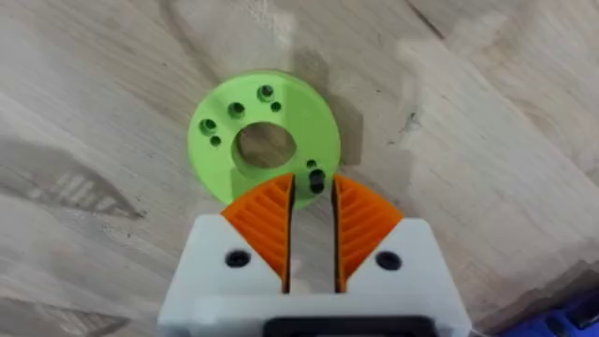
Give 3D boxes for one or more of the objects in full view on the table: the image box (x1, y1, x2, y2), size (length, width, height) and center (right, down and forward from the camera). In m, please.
green plastic disc: [188, 71, 341, 208], [0.072, 0.058, 0.055], [-0.017, -0.020, 0.182] m

